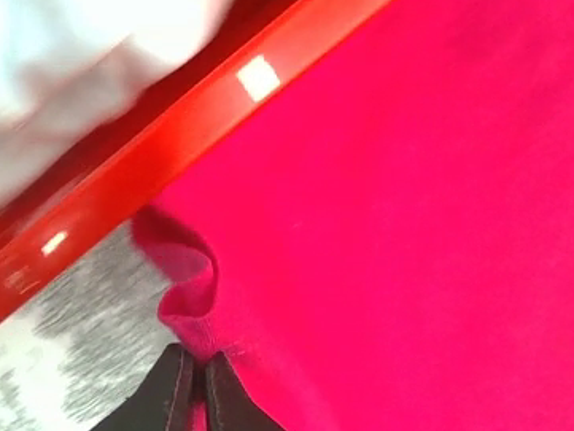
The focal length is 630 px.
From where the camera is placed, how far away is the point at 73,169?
0.18 m

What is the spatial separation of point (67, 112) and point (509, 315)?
0.589 feet

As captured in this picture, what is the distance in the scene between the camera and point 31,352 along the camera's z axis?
22.7cm

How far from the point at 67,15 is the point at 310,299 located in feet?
0.41

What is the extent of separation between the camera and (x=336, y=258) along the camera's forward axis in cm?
23.0

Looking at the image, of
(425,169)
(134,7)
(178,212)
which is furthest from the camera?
(425,169)

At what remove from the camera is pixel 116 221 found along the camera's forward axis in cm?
14.4

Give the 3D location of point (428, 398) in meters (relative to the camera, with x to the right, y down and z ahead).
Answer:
(0.054, 0.070, 0.240)

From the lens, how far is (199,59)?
0.16m

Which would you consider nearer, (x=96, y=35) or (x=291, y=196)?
(x=96, y=35)

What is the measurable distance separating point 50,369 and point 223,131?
139 millimetres

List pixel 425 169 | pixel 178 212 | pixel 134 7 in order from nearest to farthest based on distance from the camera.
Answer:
pixel 134 7 < pixel 178 212 < pixel 425 169

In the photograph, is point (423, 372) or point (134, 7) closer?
point (134, 7)

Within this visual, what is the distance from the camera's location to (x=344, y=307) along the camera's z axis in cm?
23.2

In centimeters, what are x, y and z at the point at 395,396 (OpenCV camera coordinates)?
(4.1, 6.9, 23.8)

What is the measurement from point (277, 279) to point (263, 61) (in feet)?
0.33

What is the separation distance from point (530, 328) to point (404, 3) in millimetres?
130

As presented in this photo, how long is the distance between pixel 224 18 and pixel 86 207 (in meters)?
0.06

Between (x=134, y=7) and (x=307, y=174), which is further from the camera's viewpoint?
(x=307, y=174)

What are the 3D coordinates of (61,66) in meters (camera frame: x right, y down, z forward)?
(-0.059, -0.039, 0.162)

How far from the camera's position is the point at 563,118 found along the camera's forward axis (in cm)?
24.5

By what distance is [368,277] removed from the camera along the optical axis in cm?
23.4

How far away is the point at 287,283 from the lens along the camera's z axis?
22.7cm
